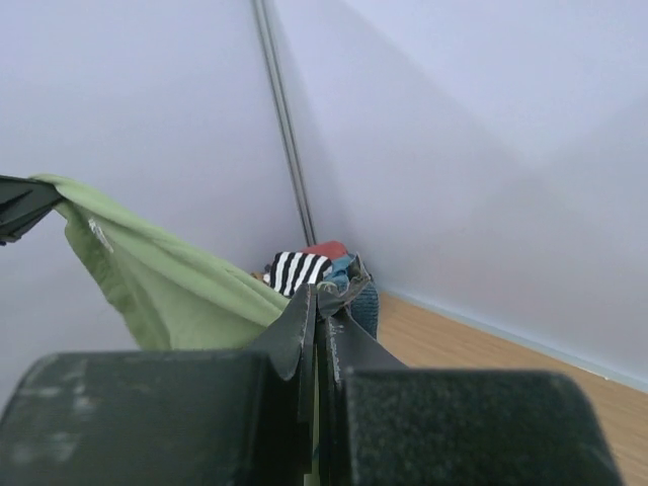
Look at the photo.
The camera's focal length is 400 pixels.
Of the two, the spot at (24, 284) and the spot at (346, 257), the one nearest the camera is the spot at (24, 284).
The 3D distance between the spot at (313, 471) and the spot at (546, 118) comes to 27.9 inches.
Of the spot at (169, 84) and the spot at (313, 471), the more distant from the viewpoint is the spot at (169, 84).
